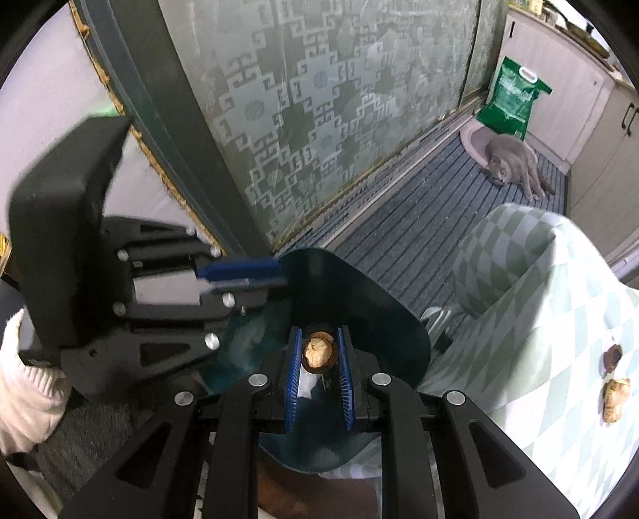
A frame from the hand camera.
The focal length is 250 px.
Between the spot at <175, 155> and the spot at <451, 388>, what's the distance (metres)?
0.313m.
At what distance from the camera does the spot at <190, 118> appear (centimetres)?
17.9cm.
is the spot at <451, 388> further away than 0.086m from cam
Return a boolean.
True
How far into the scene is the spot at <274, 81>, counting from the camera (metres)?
0.221m.
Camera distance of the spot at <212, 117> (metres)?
0.205m.
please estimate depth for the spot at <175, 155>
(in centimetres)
18.3cm.
